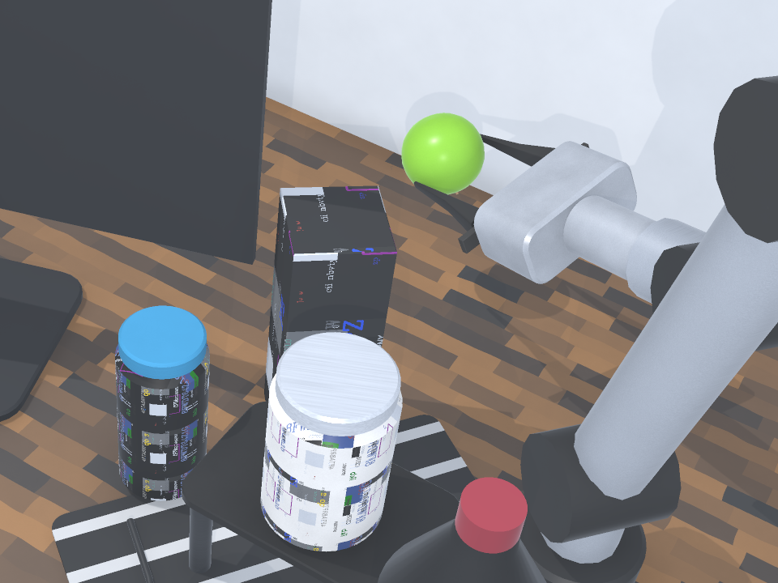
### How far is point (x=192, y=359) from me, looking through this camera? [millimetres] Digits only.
843

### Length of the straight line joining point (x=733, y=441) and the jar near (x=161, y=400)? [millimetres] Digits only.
473

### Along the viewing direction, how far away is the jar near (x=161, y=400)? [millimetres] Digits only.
851

